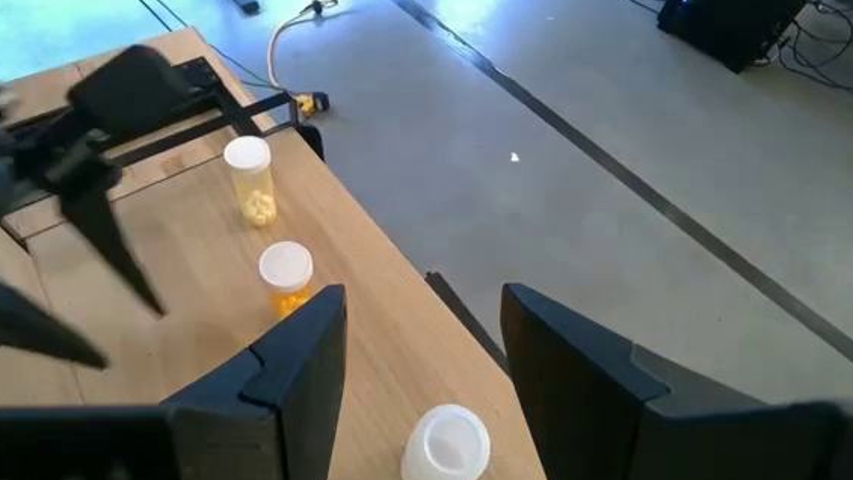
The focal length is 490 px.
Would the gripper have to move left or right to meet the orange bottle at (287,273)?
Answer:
Going by the photo, left.
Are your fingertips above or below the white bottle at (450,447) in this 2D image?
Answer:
The fingertips appear above the white bottle at (450,447) in the 2D image.
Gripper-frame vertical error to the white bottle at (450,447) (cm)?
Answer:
The gripper should go 10.0cm down.
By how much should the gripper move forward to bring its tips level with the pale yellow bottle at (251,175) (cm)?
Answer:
Something like 18.5cm.
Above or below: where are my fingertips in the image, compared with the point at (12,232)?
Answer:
The fingertips appear below the point at (12,232) in the image.
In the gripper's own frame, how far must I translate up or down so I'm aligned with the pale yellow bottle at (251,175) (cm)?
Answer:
It's 2.2cm down in the gripper's frame.
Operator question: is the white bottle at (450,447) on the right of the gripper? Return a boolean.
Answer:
True
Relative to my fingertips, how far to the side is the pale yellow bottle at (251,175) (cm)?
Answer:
Estimate: 9.1cm to the left.
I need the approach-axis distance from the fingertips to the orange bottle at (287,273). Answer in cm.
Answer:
Estimated 14.5cm.
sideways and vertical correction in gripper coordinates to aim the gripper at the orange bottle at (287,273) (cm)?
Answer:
You'd move 6.5cm to the left and 6.7cm down.
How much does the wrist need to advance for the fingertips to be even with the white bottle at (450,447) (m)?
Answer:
Approx. 0.056m.
